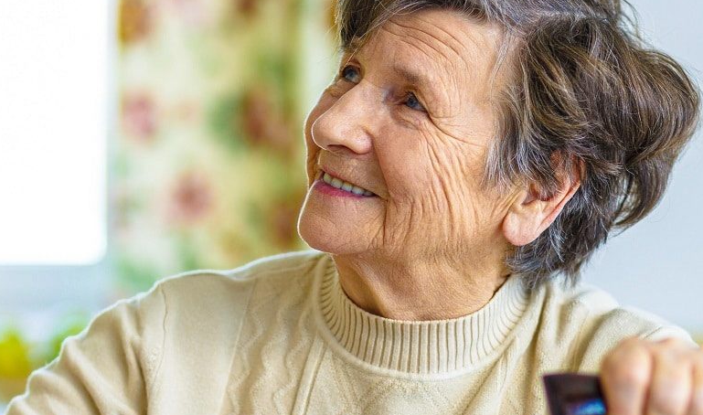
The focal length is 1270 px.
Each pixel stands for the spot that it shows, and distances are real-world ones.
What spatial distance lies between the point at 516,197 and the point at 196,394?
1.40 feet

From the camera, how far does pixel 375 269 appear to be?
4.63 ft

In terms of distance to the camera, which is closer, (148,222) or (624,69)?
(624,69)

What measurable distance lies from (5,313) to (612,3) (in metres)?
2.46

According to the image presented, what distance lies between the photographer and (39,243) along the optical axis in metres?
3.58

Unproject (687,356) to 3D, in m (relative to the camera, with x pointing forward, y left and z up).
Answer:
(0.93, -0.24, -0.11)

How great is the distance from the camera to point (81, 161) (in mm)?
3565

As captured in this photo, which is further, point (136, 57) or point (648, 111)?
point (136, 57)

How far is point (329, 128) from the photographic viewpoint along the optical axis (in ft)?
4.49

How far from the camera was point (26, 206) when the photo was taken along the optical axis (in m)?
3.56

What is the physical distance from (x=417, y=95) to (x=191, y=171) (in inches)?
73.5

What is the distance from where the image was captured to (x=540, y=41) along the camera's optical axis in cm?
142

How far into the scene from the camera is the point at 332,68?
306cm

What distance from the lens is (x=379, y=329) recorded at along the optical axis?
142 cm

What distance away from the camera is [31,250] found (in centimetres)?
358

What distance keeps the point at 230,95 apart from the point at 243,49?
0.12 m

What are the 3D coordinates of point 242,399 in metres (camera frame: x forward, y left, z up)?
(1.44, 0.12, -0.22)

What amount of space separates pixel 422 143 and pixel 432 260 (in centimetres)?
13

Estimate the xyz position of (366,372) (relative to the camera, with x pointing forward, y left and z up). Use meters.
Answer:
(1.42, -0.02, -0.19)

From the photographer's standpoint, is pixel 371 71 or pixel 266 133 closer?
pixel 371 71

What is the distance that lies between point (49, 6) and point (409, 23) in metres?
2.33
